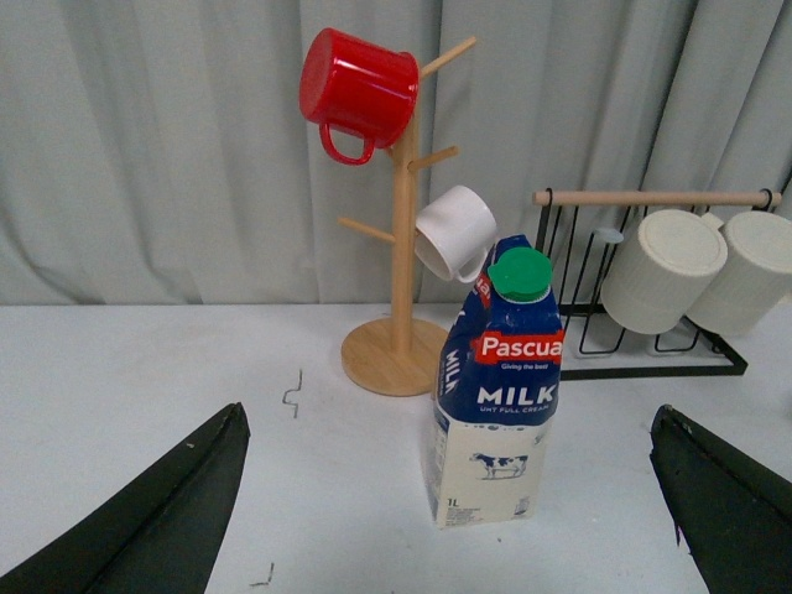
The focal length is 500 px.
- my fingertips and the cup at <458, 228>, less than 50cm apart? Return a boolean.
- True
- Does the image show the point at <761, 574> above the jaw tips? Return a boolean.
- False
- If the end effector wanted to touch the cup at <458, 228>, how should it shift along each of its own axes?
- 4.9cm right, then 9.8cm down, then 35.3cm forward
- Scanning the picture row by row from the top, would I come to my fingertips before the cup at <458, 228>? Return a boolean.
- False
